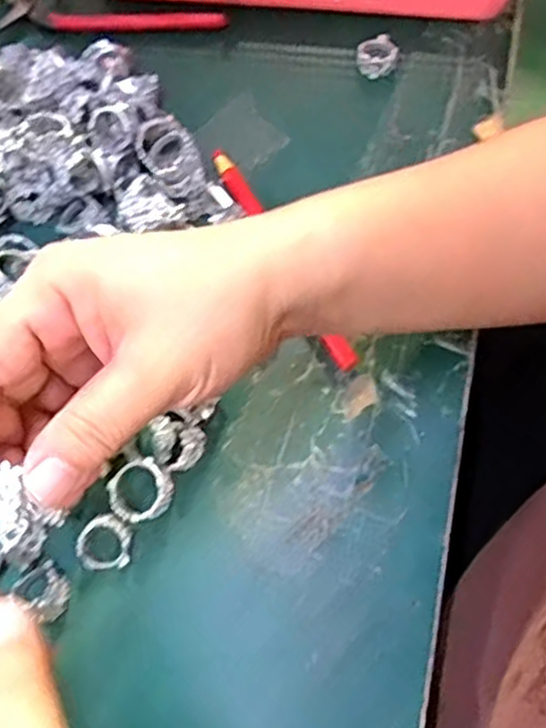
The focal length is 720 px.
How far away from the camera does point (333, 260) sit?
0.24m

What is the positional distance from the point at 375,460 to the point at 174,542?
0.309 feet

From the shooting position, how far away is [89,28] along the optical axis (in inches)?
16.49

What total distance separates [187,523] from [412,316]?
5.27 inches

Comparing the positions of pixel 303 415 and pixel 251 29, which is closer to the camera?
pixel 303 415

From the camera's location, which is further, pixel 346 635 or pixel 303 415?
pixel 303 415

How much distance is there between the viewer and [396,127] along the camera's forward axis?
1.255 feet

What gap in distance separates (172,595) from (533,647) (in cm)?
14.4

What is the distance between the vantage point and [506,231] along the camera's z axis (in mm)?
264

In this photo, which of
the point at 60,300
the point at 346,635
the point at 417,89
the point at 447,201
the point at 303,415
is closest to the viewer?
the point at 60,300

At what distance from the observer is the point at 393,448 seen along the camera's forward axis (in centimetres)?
32.2

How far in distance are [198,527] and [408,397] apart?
0.11 m

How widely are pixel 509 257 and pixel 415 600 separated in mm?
146

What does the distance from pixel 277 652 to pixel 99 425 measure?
136 mm

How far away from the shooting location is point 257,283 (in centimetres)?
22.9

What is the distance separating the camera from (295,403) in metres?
0.33

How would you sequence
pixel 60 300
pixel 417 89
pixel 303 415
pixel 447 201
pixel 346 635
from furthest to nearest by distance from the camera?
pixel 417 89 → pixel 303 415 → pixel 346 635 → pixel 447 201 → pixel 60 300

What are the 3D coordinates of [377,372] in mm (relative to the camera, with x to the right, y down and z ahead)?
(49, 4, 335)

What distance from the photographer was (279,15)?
41.4 centimetres

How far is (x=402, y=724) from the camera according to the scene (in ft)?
0.93

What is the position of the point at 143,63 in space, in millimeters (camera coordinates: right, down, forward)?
(-75, -174, 408)

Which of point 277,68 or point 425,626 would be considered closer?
point 425,626

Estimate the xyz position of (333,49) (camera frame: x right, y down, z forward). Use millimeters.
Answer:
(35, -181, 402)
